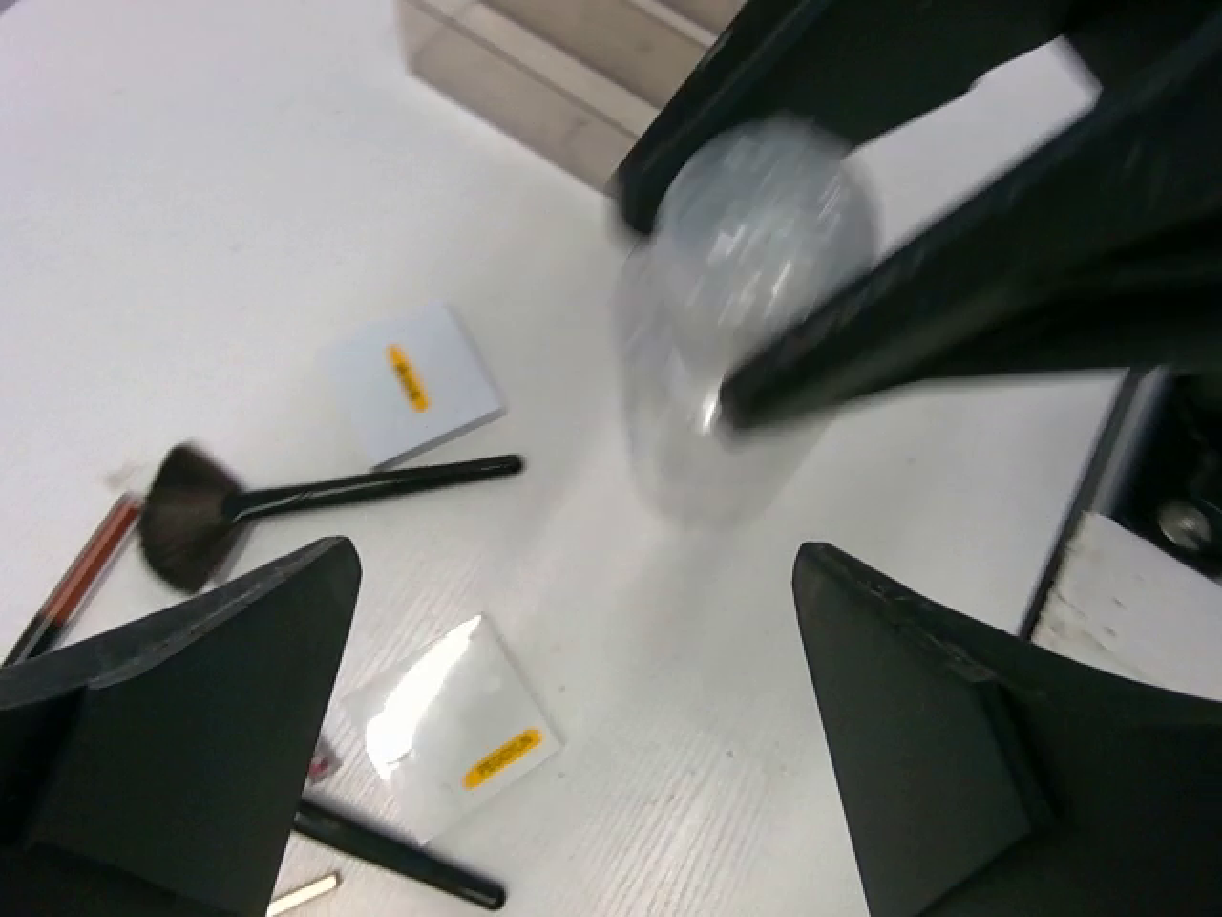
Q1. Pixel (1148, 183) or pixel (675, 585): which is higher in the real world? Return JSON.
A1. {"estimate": "pixel (1148, 183)"}

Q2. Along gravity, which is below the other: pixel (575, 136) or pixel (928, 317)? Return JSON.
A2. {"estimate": "pixel (575, 136)"}

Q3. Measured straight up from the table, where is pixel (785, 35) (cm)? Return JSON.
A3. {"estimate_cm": 31.2}

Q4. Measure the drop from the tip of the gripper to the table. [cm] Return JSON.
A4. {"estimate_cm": 23.2}

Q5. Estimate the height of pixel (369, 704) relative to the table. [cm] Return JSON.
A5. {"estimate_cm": 0.0}

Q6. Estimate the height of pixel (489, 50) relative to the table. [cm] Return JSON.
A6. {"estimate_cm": 5.3}

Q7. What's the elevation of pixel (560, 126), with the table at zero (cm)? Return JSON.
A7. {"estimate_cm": 3.1}

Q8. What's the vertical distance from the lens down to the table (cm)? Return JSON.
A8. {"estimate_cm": 38.0}

